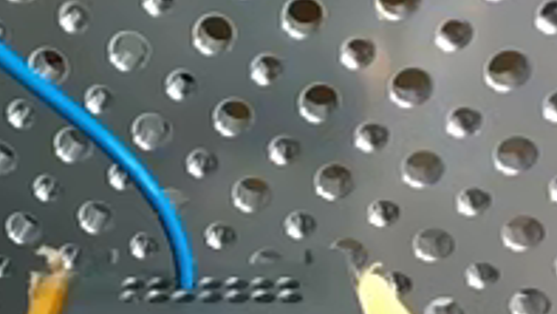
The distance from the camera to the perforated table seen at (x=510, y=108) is 7.6 in.
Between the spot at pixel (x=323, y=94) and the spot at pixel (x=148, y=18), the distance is 1.7 in.
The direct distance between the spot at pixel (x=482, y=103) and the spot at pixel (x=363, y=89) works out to 1.0 in.
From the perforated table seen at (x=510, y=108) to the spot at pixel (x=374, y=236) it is 1.7 in.
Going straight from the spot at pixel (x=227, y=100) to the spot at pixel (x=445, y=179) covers 2.1 in.
